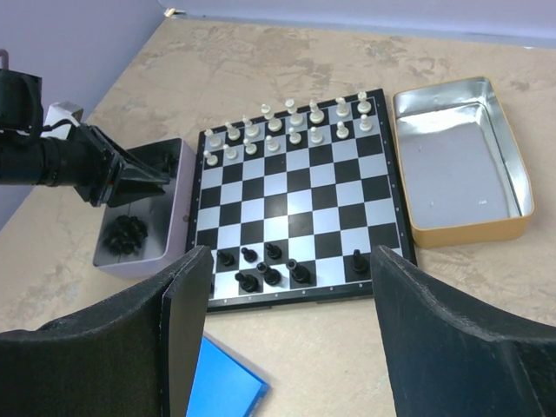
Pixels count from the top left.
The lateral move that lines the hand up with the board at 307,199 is 0.017 metres right.
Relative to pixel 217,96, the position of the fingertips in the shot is lower.
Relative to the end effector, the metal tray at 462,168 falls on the right.
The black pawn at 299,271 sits 0.279 metres from the gripper's fingertips.
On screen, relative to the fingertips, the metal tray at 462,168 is higher.
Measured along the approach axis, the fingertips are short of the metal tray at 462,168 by 0.238 metres.
